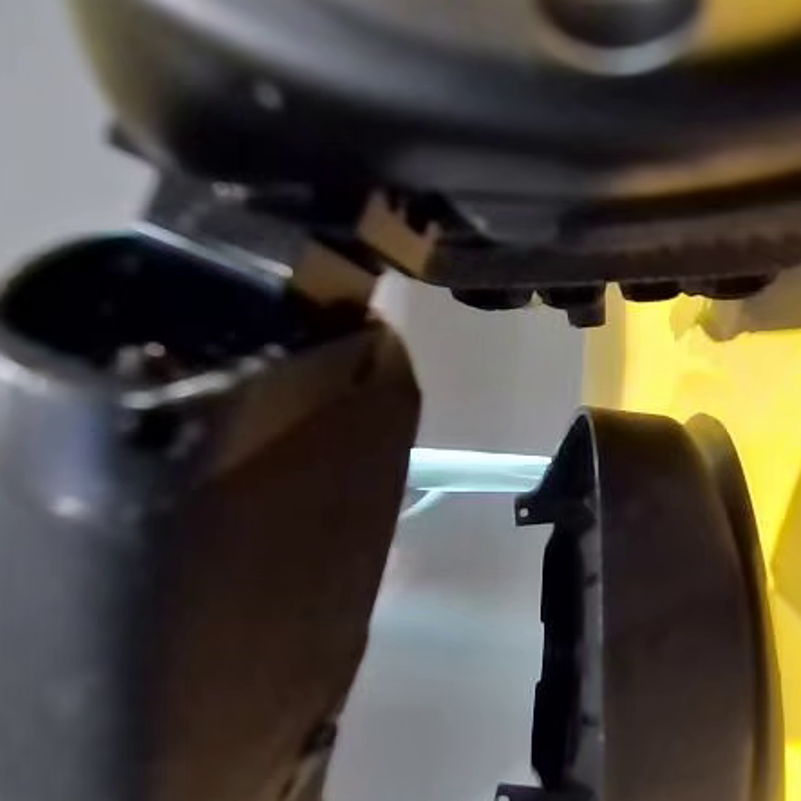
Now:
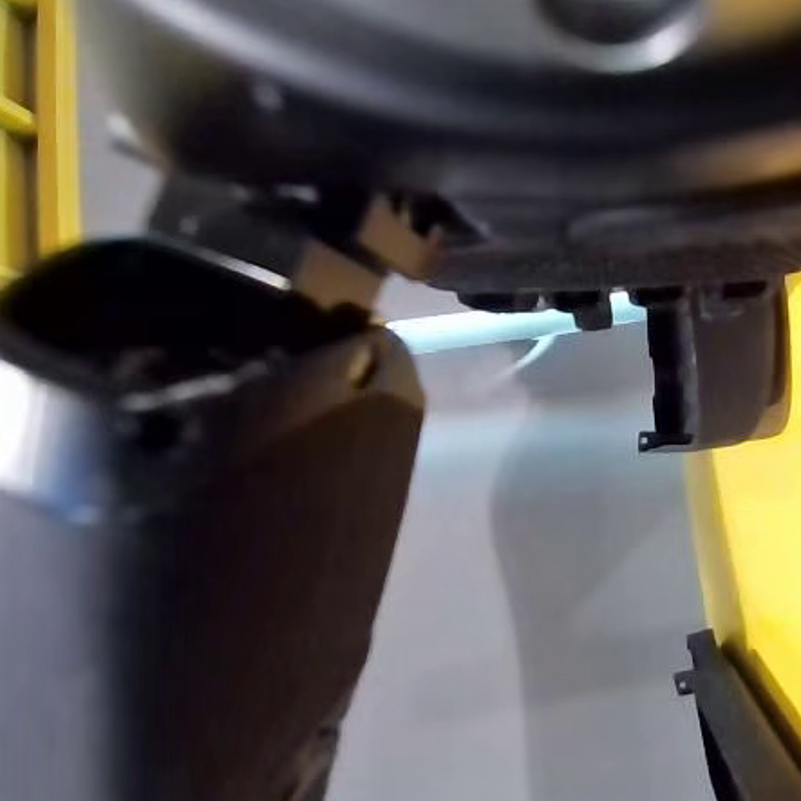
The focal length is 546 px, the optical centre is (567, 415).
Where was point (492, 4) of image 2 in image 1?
moved
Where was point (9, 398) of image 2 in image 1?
moved
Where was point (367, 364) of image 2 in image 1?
on the gripper
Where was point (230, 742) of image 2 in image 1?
on the gripper
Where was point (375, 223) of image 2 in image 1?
on the gripper
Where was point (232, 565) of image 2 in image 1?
on the gripper
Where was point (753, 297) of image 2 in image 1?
on the gripper
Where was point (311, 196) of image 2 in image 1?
on the gripper
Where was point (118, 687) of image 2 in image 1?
on the gripper
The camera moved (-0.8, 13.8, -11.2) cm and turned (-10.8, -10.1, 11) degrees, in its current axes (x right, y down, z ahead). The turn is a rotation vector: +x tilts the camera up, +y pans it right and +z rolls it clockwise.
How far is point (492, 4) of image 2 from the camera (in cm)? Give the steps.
Same point in image 1: it moved, so can't triangulate
Depth by eye ≈ 4.2 cm
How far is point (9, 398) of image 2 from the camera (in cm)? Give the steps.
Same point in image 1: it moved, so can't triangulate
Depth by eye ≈ 3.9 cm
